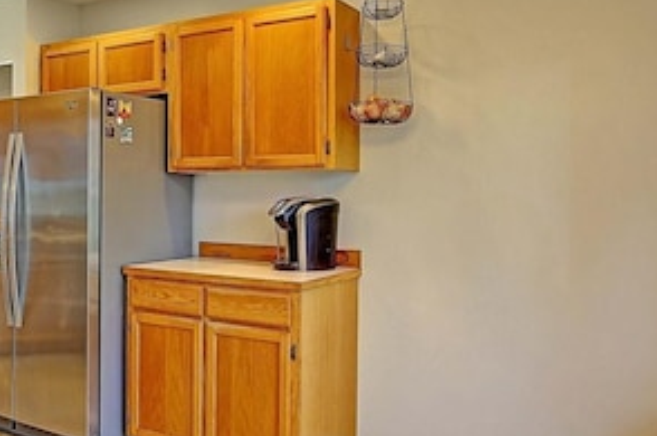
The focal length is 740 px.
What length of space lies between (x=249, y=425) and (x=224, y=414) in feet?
0.44

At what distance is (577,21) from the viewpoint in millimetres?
3207

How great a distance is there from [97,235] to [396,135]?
1487mm

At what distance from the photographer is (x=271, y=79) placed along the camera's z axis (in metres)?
3.44

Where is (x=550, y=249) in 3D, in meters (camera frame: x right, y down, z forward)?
(0.89, 0.13, 3.26)

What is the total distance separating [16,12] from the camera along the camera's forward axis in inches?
161

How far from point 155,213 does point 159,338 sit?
2.23 feet

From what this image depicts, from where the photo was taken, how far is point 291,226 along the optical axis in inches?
134

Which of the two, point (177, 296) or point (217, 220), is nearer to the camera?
point (177, 296)

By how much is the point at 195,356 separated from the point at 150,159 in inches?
41.3

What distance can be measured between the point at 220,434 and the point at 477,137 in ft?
5.68

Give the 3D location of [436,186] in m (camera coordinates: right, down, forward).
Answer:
(0.47, -0.14, 3.46)

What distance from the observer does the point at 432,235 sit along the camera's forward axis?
347 cm

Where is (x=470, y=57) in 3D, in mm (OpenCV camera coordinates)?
(605, -712, 3400)

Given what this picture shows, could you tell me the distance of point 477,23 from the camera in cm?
339

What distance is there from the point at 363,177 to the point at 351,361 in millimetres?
874

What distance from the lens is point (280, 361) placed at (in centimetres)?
312

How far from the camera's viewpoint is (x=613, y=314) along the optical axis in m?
3.18

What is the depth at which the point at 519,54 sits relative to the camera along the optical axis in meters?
3.31
